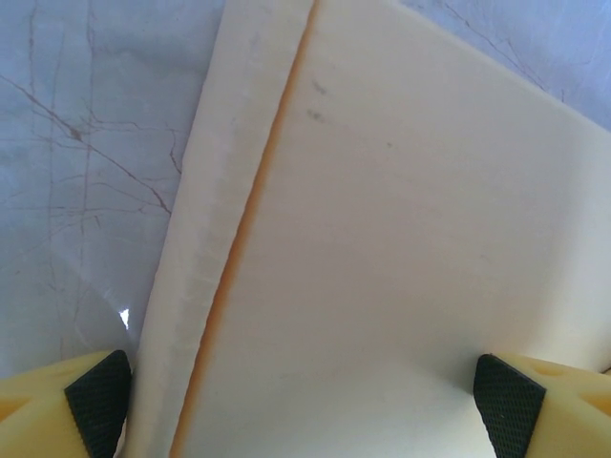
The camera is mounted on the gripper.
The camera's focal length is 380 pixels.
| range to the cream panel at (410,239) | 104 mm |
| lens-to-surface at (348,335) distance | 103 mm |
| the surface at (122,99) camera range | 78 mm |
| the surface at (226,385) distance from viewpoint | 92 mm |
